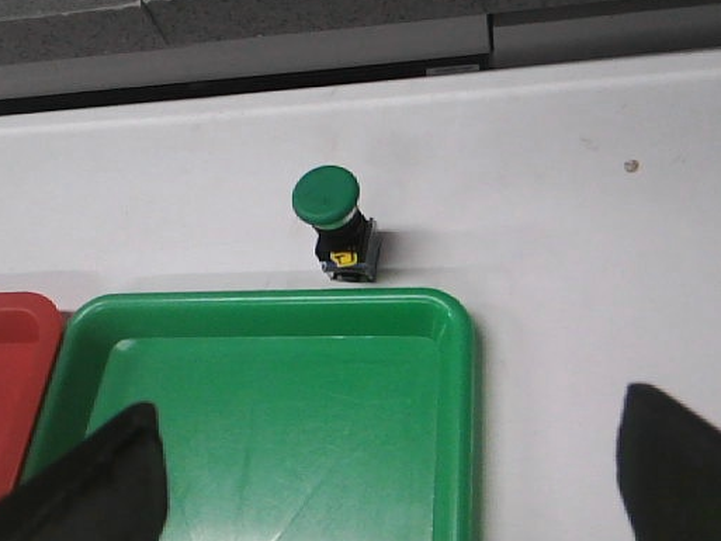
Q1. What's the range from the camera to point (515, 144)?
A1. Estimated at 0.458 meters.

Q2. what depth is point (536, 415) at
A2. I'd say 0.371 meters.

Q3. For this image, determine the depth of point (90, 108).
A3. I'd say 0.573 meters.

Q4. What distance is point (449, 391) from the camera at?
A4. The depth is 0.366 meters.

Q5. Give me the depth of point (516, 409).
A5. The depth is 0.374 meters.

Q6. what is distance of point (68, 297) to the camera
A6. About 0.478 meters.

